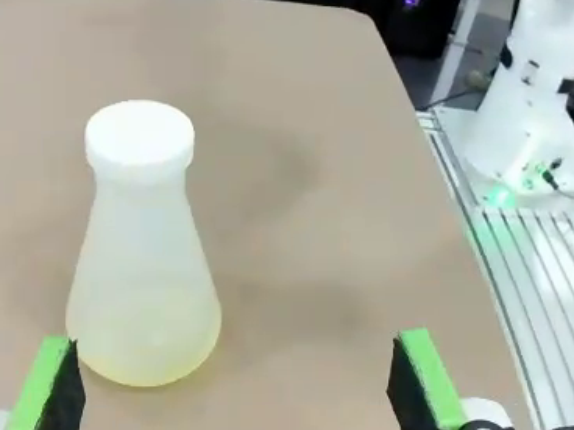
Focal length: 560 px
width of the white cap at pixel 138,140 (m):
0.050
